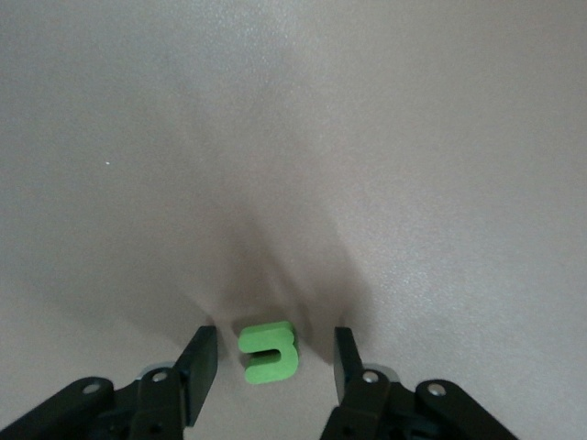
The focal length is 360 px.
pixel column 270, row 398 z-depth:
156 millimetres
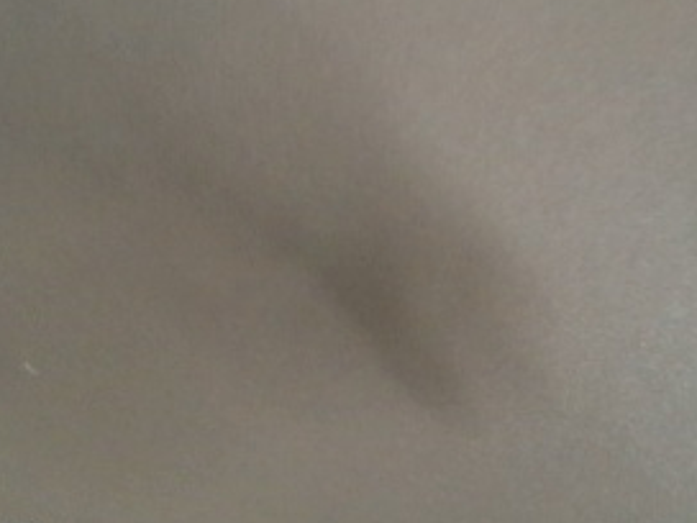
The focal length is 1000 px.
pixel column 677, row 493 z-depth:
210 millimetres
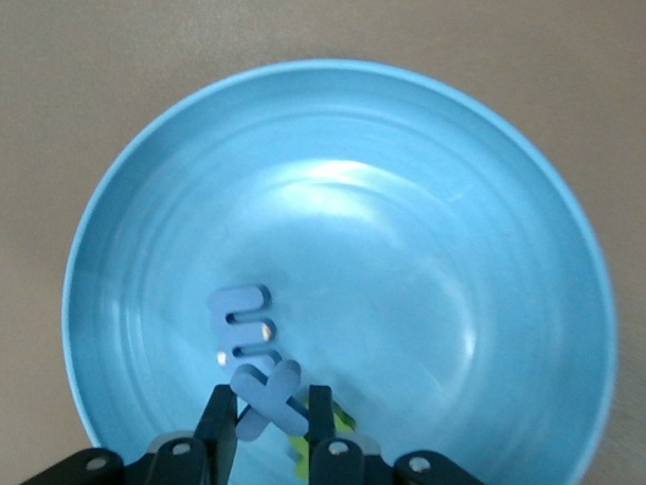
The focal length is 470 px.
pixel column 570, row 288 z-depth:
162 millimetres
